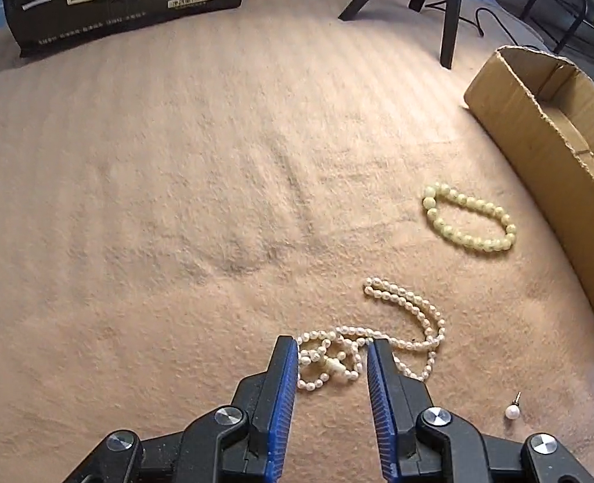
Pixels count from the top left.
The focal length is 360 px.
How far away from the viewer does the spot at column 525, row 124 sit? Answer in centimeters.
21.5 cm
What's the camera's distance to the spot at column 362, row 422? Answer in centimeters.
15.0 cm
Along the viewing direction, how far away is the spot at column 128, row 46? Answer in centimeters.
25.9 cm
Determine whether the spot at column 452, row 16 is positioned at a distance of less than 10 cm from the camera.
no
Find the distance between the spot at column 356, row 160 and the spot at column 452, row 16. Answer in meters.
0.220 m
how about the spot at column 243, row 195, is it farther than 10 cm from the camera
yes
